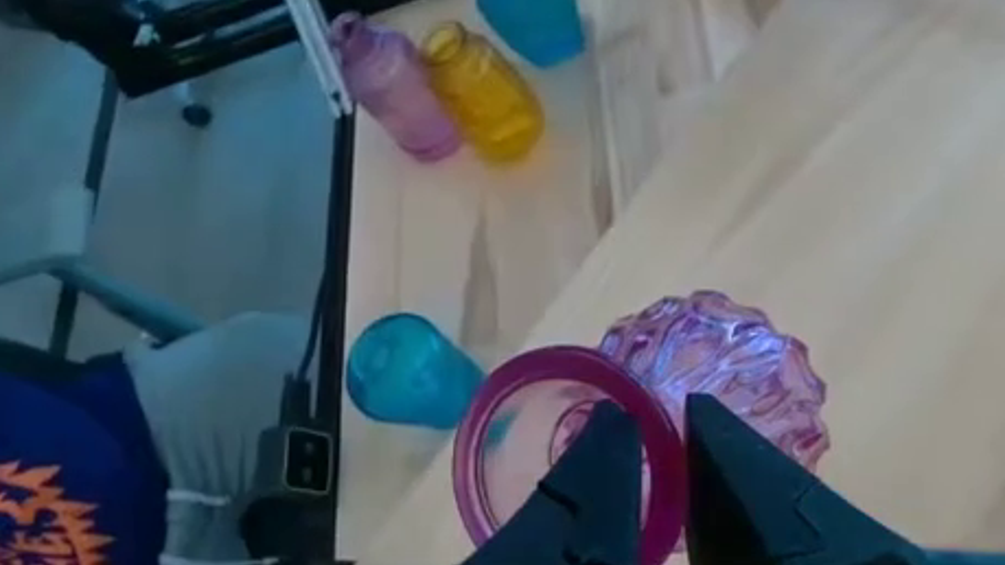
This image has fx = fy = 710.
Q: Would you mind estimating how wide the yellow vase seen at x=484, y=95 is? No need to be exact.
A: Approx. 57 mm.
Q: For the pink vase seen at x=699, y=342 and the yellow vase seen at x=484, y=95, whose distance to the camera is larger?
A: The yellow vase.
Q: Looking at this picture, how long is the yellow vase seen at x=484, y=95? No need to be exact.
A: Approx. 114 mm.
